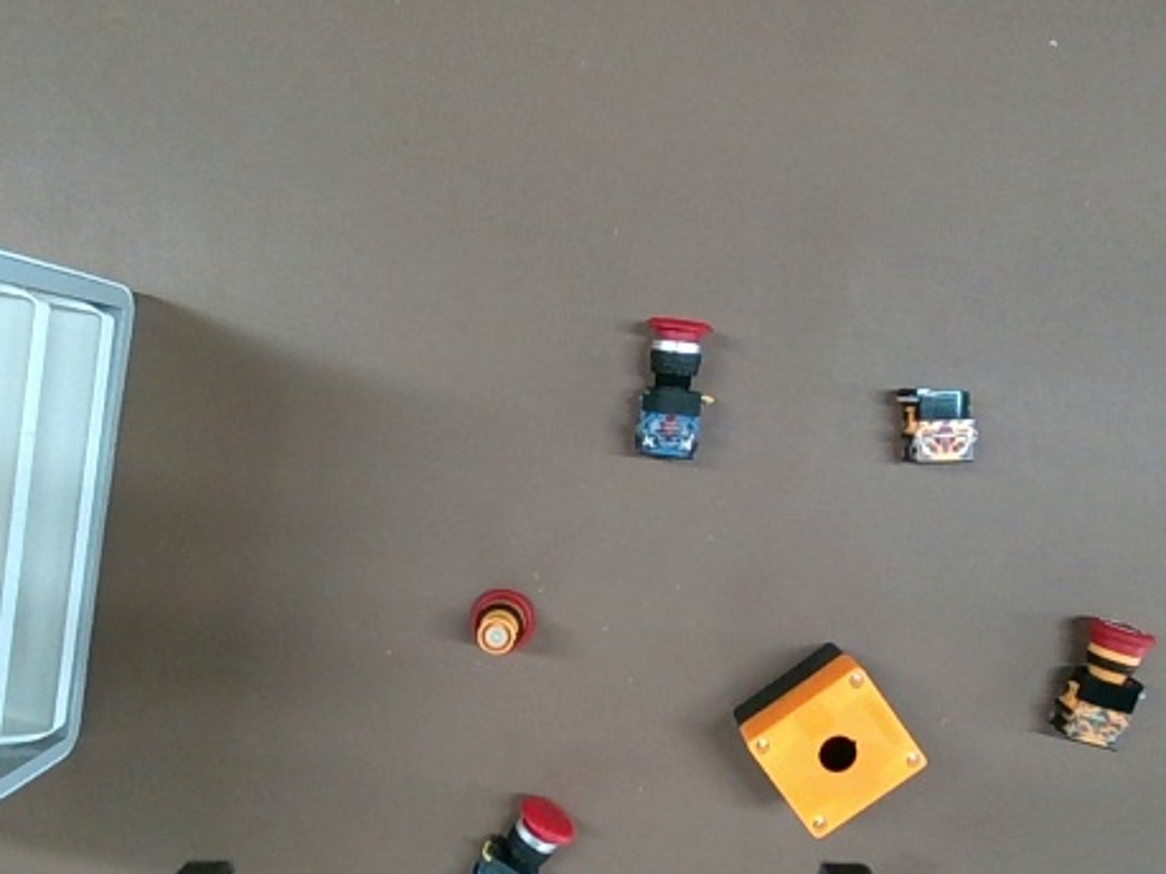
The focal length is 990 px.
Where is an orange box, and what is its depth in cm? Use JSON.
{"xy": [819, 727], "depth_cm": 55.4}
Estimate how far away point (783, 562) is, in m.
0.60
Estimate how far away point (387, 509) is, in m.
0.60
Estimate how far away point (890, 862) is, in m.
0.63
